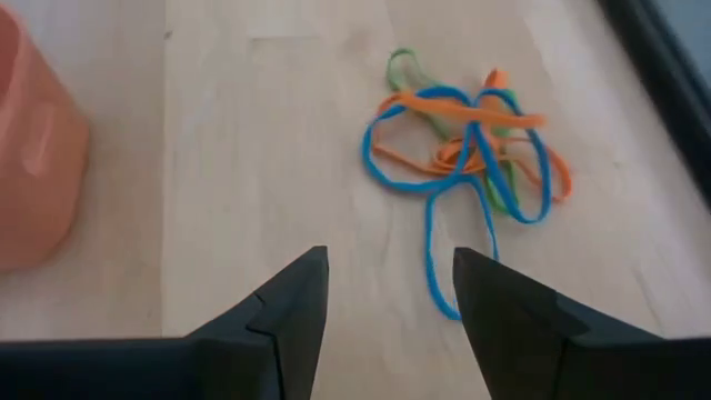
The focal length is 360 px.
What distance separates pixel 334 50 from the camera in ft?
0.726

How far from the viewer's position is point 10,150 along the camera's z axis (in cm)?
12.2

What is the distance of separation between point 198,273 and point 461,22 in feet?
0.735

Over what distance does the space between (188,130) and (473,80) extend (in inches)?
6.70

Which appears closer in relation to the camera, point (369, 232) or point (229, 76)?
point (369, 232)

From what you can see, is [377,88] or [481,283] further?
[377,88]

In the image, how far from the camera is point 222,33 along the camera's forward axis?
21.7 centimetres

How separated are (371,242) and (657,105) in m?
0.210

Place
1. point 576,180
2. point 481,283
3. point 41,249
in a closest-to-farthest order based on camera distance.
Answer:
point 481,283
point 41,249
point 576,180

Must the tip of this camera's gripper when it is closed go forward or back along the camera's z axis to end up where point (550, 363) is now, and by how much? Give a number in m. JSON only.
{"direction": "back", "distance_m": 0.047}

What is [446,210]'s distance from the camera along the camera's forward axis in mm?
190

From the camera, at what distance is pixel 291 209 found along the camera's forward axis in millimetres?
181

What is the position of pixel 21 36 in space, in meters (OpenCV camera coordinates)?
(-0.122, -0.061, 0.131)

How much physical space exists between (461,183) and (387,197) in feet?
0.139

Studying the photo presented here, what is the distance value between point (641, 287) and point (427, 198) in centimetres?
12.0

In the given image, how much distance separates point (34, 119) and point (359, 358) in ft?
0.528

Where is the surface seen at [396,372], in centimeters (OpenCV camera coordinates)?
(1.7, 7.5, 15.9)

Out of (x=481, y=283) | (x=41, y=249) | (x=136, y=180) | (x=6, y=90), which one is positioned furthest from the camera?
(x=136, y=180)

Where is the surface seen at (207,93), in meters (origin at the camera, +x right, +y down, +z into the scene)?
(-0.083, -0.061, 0.200)

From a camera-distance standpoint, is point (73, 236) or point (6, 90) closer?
point (6, 90)

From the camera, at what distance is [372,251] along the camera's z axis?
0.178m

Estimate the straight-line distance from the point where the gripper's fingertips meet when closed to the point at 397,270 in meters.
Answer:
0.069

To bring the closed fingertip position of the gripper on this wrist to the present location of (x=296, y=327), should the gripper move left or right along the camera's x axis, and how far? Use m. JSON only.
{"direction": "left", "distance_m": 0.022}

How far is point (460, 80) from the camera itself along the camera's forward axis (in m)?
0.223

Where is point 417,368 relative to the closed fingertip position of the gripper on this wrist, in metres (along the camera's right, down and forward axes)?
(0.017, 0.056, 0.051)

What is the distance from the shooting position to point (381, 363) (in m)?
0.159

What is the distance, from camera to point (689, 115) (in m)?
0.213
